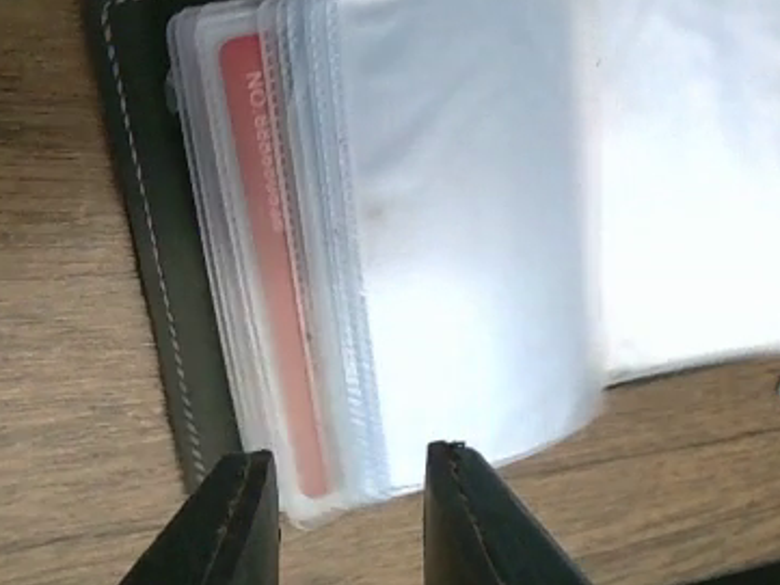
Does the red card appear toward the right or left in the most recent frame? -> Left
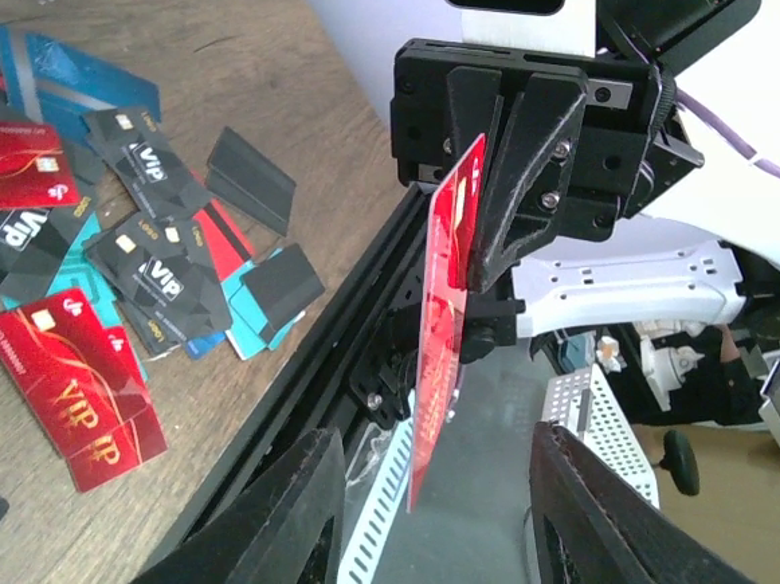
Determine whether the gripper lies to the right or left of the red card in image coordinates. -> Right
